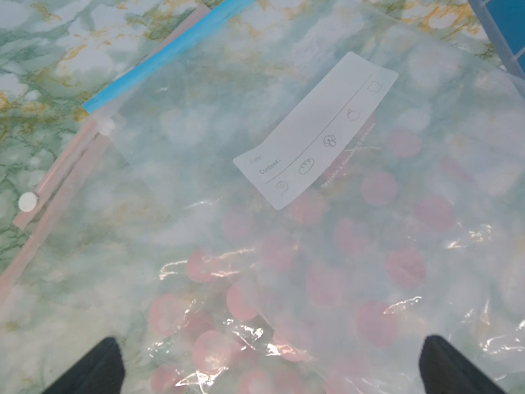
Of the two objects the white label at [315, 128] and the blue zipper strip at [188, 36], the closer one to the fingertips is the white label.
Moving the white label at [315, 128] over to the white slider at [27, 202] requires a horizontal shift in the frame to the left.
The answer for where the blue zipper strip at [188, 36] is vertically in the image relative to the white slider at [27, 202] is up.
